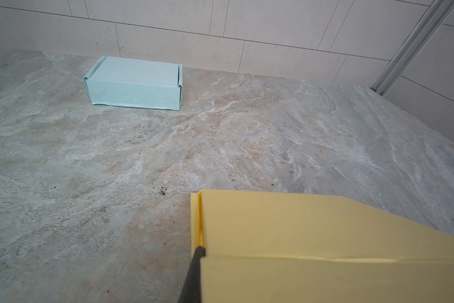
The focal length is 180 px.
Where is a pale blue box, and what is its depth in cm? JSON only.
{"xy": [128, 82], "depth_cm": 29.5}
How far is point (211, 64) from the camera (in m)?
0.522
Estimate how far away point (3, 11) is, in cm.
41.8
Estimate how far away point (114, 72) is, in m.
0.312
